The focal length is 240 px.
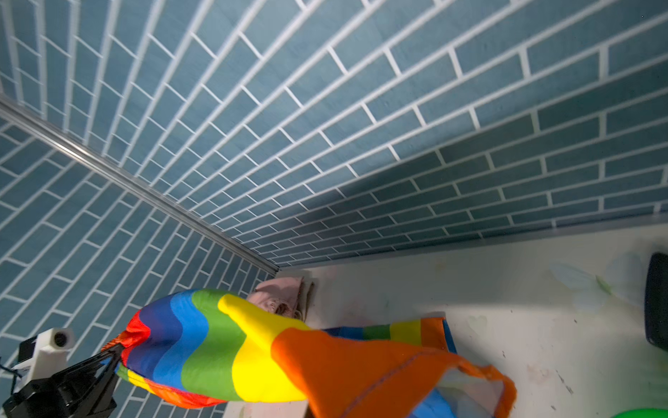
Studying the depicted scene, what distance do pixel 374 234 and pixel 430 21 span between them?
1.472 ft

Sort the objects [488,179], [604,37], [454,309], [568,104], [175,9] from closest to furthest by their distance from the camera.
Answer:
[604,37] < [568,104] < [175,9] < [488,179] < [454,309]

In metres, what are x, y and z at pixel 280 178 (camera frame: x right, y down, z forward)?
(-0.121, -0.063, 0.554)

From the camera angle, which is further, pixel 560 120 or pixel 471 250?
pixel 471 250

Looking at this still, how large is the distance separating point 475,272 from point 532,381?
0.19 m

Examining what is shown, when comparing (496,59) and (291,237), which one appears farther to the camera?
(291,237)

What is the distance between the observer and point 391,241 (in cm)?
64.5

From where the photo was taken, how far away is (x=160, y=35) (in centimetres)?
36.4

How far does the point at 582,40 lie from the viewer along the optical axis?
243 millimetres

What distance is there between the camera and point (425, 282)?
550 mm

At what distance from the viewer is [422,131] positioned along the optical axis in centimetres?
37.5

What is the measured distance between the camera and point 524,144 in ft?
1.12

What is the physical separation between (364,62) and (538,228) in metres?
0.44

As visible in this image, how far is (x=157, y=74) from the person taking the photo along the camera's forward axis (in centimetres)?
41.8

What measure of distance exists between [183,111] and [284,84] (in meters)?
0.23

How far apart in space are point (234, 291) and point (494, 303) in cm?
81.0

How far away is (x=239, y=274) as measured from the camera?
91.4cm

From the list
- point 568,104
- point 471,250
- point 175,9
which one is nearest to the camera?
point 568,104

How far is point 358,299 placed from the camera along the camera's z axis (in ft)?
2.10

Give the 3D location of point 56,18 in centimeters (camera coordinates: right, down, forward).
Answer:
(-42.4, -27.3, 38.8)

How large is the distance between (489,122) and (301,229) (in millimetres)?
522

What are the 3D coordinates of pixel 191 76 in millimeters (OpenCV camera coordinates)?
(-232, -202, 404)

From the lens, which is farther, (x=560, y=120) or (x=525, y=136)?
(x=525, y=136)
